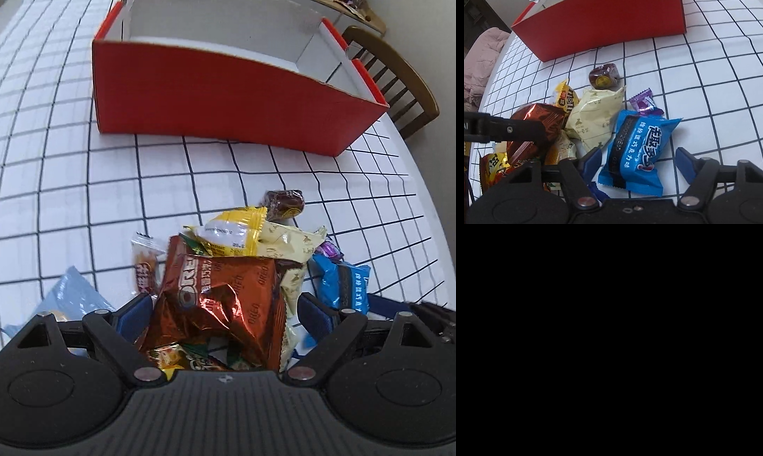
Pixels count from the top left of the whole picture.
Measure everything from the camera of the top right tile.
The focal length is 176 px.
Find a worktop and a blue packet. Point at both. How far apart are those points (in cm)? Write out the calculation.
Worktop: at (749, 81), depth: about 18.7 cm
Blue packet: at (638, 150), depth: about 14.7 cm
Offset across the image: about 15.4 cm
Depth offset = 18.7 - 14.7 = 4.0 cm
Straight-line distance = sqrt(offset across the image^2 + depth offset^2) = sqrt(15.4^2 + 4.0^2) = 15.9 cm
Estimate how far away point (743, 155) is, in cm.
15.4
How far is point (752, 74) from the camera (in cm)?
18.9
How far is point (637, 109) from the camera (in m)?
0.204
